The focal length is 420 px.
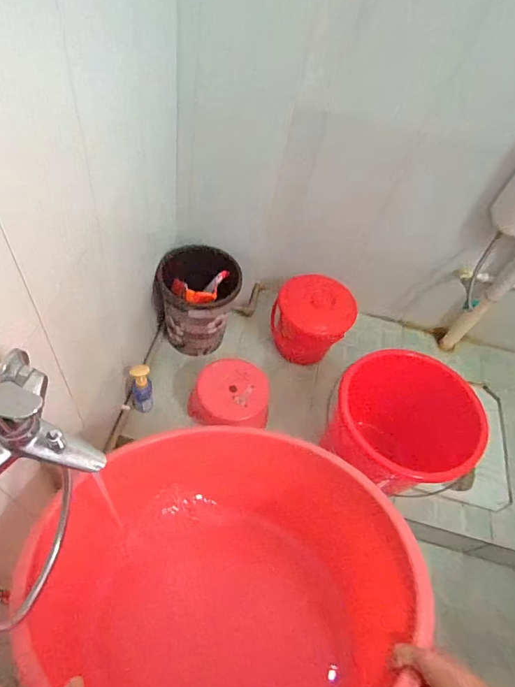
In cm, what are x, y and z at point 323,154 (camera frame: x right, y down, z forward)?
(19.4, -59.0, 147.8)

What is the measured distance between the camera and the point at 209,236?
1555mm

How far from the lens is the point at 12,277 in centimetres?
59.2

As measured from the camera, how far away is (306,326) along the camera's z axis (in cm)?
148.1

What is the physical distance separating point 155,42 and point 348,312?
3.003 feet

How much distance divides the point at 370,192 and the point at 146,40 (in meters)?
0.82

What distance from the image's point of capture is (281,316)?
1.51m

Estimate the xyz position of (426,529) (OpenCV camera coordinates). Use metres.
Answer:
(0.514, 0.583, 1.320)

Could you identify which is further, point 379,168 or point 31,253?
point 379,168

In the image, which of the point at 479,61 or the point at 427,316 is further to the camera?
the point at 427,316

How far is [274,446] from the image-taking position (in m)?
0.88

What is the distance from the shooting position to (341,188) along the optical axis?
154.2cm

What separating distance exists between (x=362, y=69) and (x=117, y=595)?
1.45m

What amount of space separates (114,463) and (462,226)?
127.1cm

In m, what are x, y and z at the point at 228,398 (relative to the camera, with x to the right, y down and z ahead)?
(-0.097, 0.175, 1.288)

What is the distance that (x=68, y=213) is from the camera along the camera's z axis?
0.72 m

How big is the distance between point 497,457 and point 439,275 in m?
0.64

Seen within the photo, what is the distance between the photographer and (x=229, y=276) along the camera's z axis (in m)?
1.43

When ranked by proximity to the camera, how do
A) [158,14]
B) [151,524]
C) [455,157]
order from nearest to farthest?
[151,524], [158,14], [455,157]

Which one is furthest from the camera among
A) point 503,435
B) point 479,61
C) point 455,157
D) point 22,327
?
point 503,435

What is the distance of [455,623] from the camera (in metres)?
1.22

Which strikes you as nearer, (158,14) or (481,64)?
(158,14)

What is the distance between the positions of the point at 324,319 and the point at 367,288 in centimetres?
31.6
